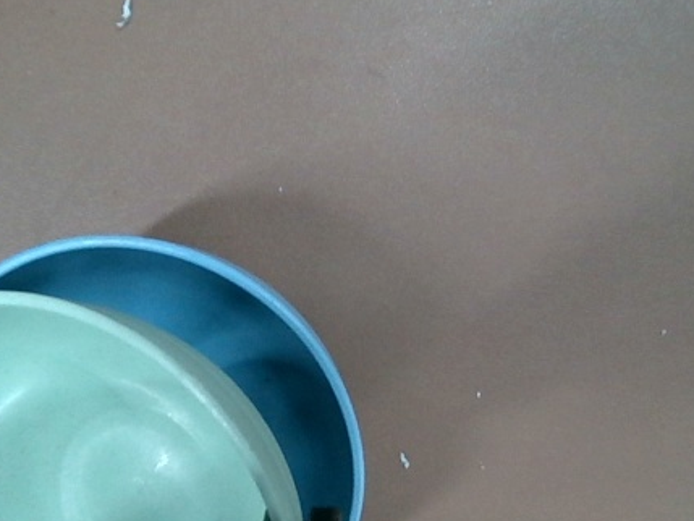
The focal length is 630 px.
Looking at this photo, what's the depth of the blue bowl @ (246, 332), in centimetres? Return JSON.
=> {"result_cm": 20.5}
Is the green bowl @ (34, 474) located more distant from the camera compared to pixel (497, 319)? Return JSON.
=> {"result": false}
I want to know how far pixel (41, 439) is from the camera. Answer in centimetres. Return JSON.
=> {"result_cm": 17.8}
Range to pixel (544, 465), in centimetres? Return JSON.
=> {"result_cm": 22.5}
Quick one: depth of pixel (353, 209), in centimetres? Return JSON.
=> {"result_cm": 21.5}
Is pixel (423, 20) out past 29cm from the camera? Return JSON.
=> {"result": false}
